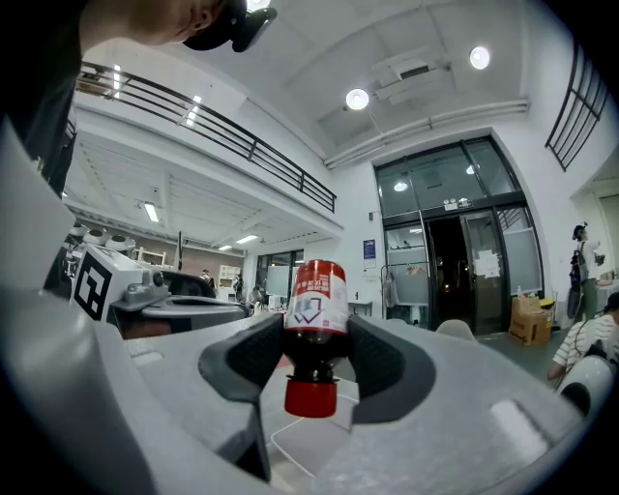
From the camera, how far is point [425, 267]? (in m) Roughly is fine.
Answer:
approx. 2.75 meters
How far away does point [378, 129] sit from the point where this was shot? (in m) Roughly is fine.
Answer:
approx. 3.37 meters
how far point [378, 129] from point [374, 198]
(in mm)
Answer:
approx. 2112 millimeters
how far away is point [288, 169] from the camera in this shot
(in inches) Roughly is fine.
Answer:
approx. 119 inches
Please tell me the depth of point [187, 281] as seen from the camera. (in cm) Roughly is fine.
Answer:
approx. 47 centimeters
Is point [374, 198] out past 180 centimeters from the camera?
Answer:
yes
